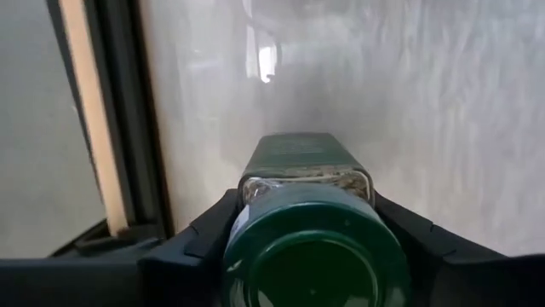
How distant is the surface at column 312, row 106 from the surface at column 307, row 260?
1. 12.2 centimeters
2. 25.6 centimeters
1. 12.2 centimeters
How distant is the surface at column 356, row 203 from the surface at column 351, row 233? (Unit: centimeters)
0.8 centimeters
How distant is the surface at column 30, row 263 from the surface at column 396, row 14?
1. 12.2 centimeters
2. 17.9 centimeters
2. 17.9 centimeters
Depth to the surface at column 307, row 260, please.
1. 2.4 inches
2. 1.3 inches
1. 2.4 inches
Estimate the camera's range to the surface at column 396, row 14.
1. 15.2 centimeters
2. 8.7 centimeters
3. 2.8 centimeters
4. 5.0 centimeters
1. 15.2 centimeters
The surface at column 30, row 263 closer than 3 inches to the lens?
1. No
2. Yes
2. Yes
